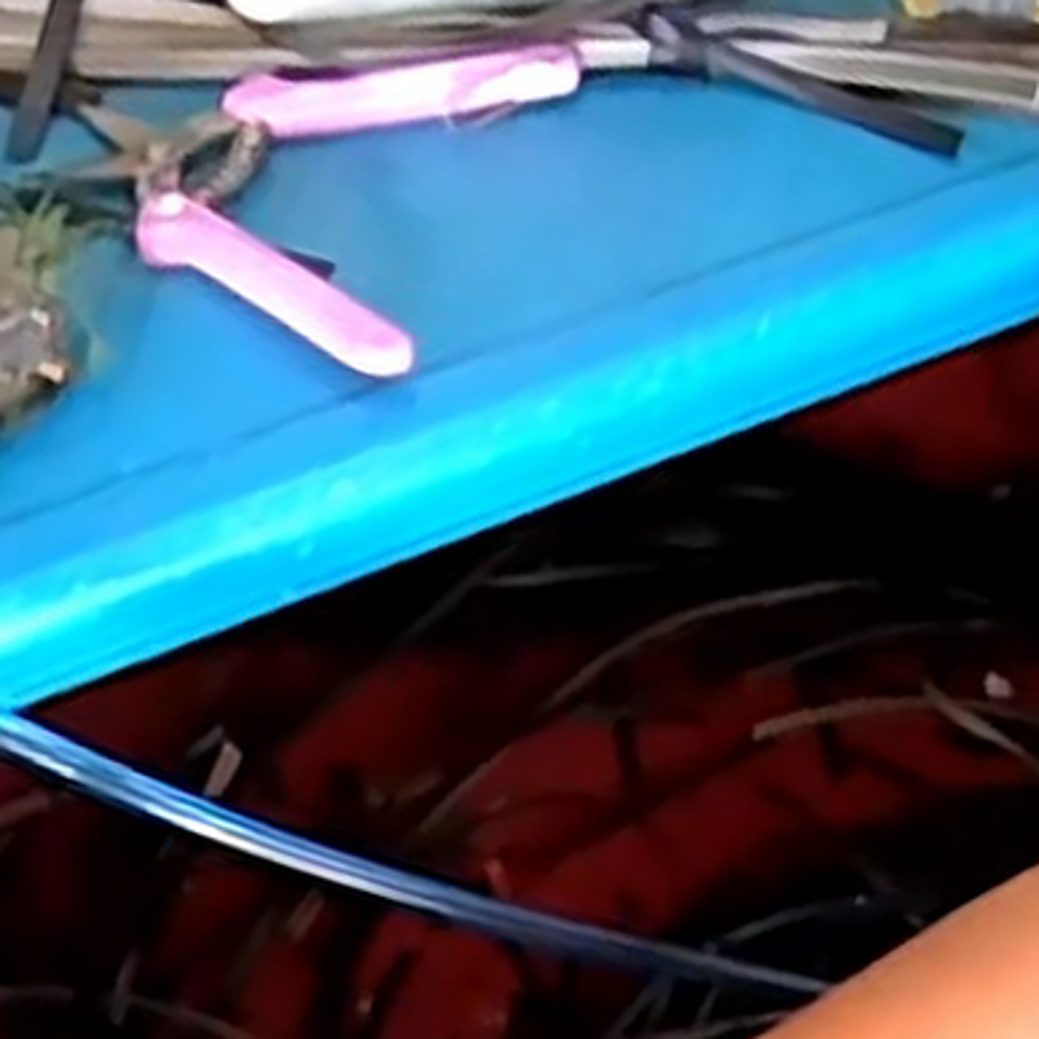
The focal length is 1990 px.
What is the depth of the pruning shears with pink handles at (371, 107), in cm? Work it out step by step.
Opposite edges: (137, 253), (583, 63)
True span: about 13.3 cm
Apparent span = sqrt((583 - 137)^2 + (253 - 63)^2) = 485 px
Depth = focal length * true span / apparent span = 1990 * 13.3 / 485 = 54.6 cm
